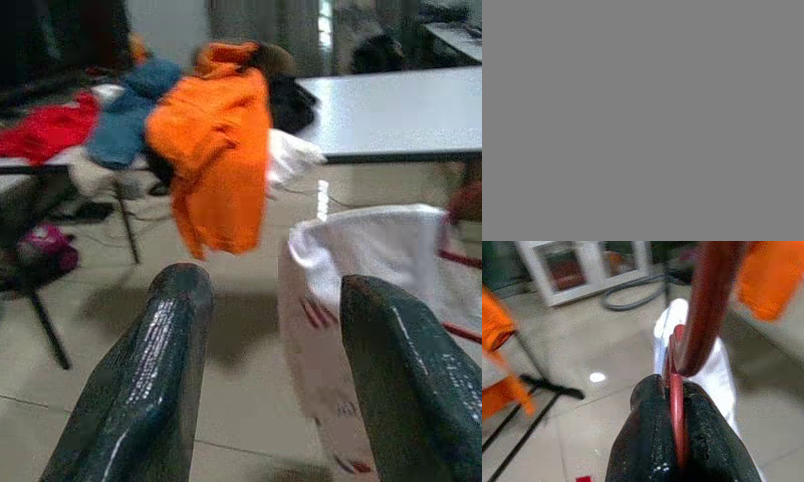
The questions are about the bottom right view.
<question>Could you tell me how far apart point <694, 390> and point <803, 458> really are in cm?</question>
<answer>96.3 cm</answer>
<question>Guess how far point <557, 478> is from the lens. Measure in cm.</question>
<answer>89.9 cm</answer>
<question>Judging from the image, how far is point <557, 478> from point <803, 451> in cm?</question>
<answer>87.2 cm</answer>
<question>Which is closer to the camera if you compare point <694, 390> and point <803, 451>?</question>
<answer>Point <694, 390></answer>
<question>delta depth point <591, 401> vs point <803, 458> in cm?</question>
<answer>28.5 cm</answer>
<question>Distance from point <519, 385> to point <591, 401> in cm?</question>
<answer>32.9 cm</answer>
